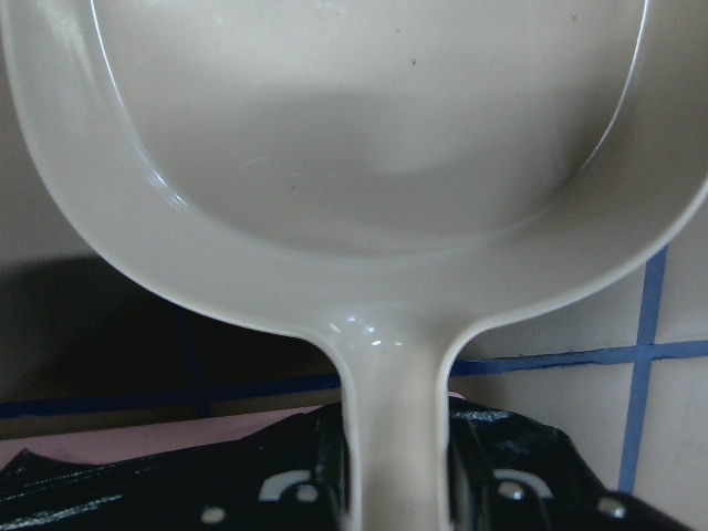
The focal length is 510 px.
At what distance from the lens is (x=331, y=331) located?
0.515 feet

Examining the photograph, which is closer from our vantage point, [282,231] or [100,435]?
[282,231]

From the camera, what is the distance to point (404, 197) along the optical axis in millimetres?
198

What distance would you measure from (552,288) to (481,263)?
0.03m

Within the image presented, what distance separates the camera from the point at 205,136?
196 mm

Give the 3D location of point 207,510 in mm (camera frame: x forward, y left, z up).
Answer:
(105, 30, -50)

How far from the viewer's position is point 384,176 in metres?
0.20

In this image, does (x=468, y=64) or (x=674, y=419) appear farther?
(x=674, y=419)

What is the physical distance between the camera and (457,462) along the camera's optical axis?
0.14 metres

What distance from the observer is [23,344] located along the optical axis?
25.6 centimetres

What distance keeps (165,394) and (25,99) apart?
162 millimetres

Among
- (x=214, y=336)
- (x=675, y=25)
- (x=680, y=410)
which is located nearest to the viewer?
(x=675, y=25)

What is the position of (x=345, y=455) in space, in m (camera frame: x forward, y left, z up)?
(0.145, 0.003, -0.053)

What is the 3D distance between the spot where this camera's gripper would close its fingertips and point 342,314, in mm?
46

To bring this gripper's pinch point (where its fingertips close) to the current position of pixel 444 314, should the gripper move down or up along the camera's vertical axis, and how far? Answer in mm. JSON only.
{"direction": "up", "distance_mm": 43}

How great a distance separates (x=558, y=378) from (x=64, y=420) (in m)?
0.26

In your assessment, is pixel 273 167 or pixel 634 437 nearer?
pixel 273 167

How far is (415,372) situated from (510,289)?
0.138 ft

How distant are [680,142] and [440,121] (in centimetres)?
8.0

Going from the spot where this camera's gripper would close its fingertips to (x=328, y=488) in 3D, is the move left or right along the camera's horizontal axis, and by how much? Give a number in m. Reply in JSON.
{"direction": "left", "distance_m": 0.019}

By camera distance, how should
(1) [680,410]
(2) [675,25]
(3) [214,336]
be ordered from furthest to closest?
(1) [680,410] > (3) [214,336] > (2) [675,25]

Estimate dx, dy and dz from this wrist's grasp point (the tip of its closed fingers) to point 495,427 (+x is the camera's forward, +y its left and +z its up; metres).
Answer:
(0.055, -0.046, -0.009)

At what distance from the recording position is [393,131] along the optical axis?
19.3 centimetres

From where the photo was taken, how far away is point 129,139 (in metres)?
0.20

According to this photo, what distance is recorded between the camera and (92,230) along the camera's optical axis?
0.16 metres

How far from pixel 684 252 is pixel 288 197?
0.20m

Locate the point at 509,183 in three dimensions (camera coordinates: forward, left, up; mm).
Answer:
(197, -59, 32)
